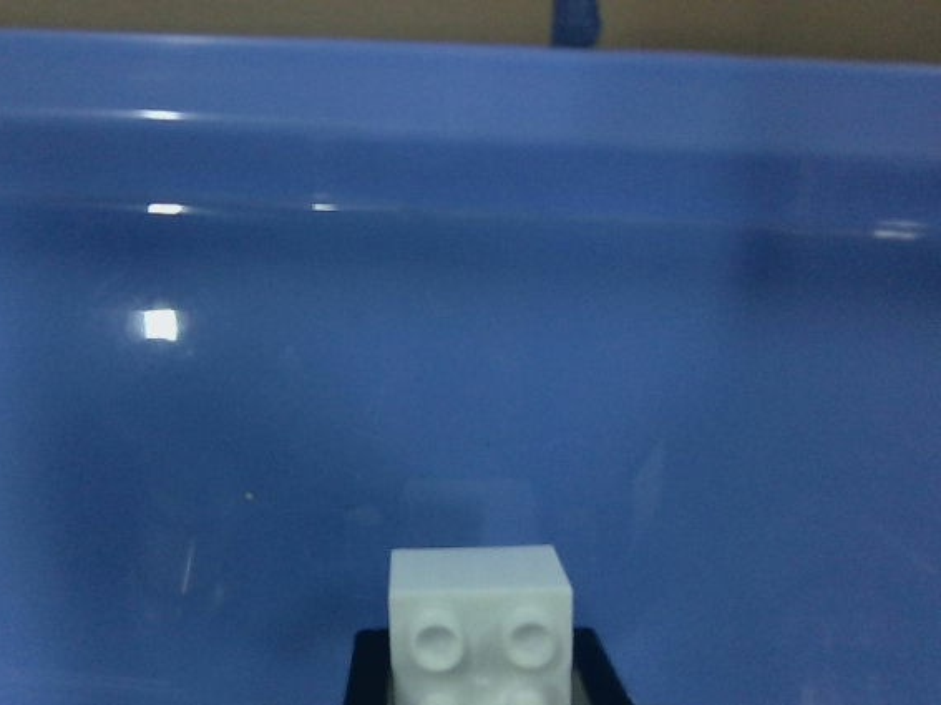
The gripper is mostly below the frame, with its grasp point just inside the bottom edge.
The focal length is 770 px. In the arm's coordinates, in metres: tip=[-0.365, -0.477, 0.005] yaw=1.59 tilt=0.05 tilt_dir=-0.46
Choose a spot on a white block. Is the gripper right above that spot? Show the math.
White block: pixel (478, 614)
Going straight down, the gripper lands at: (474, 677)
Gap right in the picture ~ 0.000 m
Gap up in the picture ~ 0.021 m
Picture right, in the arm's axes = (cos(yaw), sin(yaw)) = (cos(1.59), sin(1.59)) = (-0.019, 1.000)
Picture up, in the arm's axes = (-sin(yaw), cos(yaw)) = (-1.000, -0.019)
Move = gap right * picture right + gap up * picture up = 0.000 * (-0.019, 1.000) + 0.021 * (-1.000, -0.019) = (-0.021, 0.000) m
New position = tip + move = (-0.365, -0.477) + (-0.021, 0.000) = (-0.386, -0.477) m
Length of the move = sqrt((-0.021)**2 + 0.000**2) = 0.021 m
Lined up (within 0.02 m)? 0.021 >= 0.02, so no
